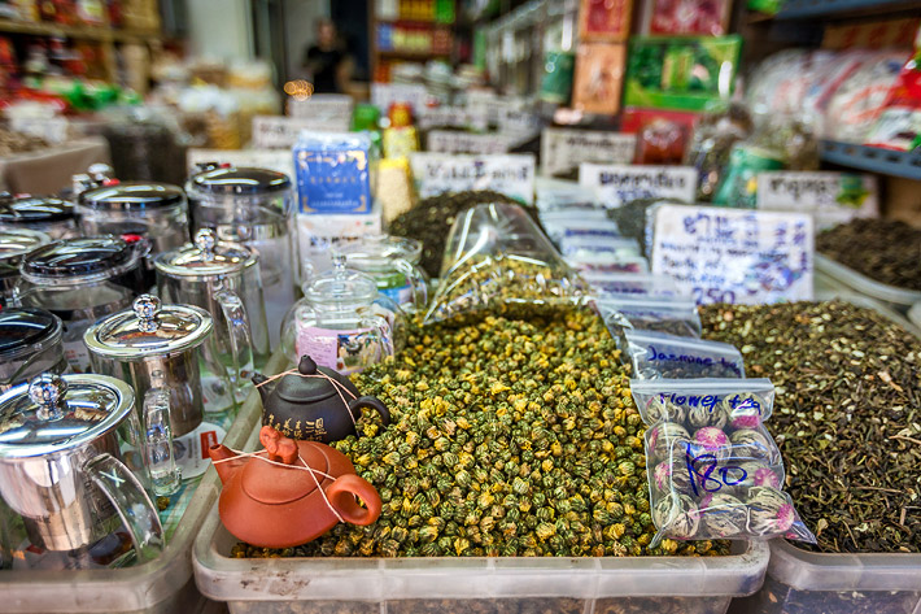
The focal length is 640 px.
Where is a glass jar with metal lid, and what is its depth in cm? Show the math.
Location: (252, 223)
Endpoints: (213, 165), (293, 301)
Apparent size = sqrt((293 - 213)^2 + (301 - 165)^2) = 158 px
Actual size ≈ 17.6 cm
Distance = focal length * actual size / apparent size = 640 * 17.6 / 158 = 71.3 cm
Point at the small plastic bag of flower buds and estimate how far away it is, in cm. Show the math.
Location: (715, 461)
Endpoints: (668, 379), (759, 539)
Apparent size = sqrt((759 - 668)^2 + (539 - 379)^2) = 184 px
Actual size ≈ 14.2 cm
Distance = focal length * actual size / apparent size = 640 * 14.2 / 184 = 49.4 cm
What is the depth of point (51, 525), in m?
0.407
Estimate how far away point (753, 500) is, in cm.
47.6
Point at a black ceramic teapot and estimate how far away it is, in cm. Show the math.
Location: (314, 404)
Endpoints: (260, 393), (389, 413)
Apparent size = sqrt((389 - 260)^2 + (413 - 393)^2) = 131 px
Actual size ≈ 10.5 cm
Distance = focal length * actual size / apparent size = 640 * 10.5 / 131 = 51.3 cm
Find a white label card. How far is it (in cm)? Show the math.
Location: (734, 253)
Endpoints: (653, 242), (812, 264)
Apparent size = sqrt((812 - 653)^2 + (264 - 242)^2) = 161 px
Actual size ≈ 21.8 cm
Distance = focal length * actual size / apparent size = 640 * 21.8 / 161 = 86.7 cm
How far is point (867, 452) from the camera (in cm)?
56.5
